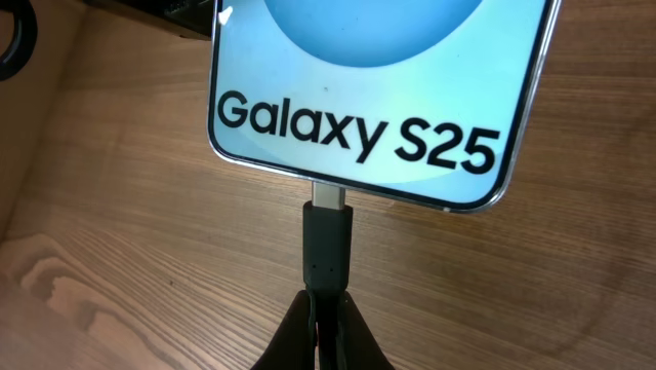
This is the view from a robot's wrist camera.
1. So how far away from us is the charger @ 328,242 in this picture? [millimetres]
Around 85 millimetres.
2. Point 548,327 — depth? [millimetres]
Around 258 millimetres.
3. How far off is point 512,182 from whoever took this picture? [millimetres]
Around 290 millimetres.
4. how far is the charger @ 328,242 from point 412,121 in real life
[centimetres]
Around 3.7 centimetres.
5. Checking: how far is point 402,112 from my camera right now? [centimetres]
Around 6.9 centimetres.
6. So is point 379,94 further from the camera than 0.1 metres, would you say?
No.
